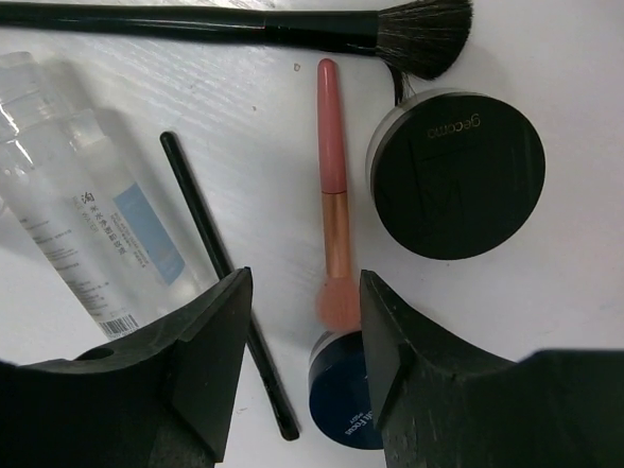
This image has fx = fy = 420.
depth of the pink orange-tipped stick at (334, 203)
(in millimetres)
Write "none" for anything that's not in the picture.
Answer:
175 mm
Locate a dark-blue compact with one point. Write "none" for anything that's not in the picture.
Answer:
(343, 399)
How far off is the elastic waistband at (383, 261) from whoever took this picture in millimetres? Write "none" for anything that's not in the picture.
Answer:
none
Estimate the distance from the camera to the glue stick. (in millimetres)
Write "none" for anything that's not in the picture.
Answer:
none
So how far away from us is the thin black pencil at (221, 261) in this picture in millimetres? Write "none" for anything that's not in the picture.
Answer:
188 mm
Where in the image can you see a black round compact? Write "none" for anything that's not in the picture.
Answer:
(457, 174)
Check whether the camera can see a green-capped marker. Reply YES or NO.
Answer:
NO
